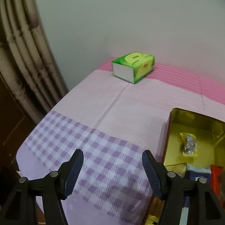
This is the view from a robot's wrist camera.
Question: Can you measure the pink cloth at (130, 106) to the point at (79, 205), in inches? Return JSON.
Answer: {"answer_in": 9.9}

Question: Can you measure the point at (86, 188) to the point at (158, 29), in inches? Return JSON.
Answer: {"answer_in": 21.5}

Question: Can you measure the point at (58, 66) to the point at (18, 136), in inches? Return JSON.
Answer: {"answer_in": 30.0}

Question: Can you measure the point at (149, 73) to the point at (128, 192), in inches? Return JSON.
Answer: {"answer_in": 15.1}

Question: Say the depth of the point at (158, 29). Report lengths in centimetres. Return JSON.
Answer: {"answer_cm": 34.3}

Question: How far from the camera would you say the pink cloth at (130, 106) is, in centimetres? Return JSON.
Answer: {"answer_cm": 29.2}

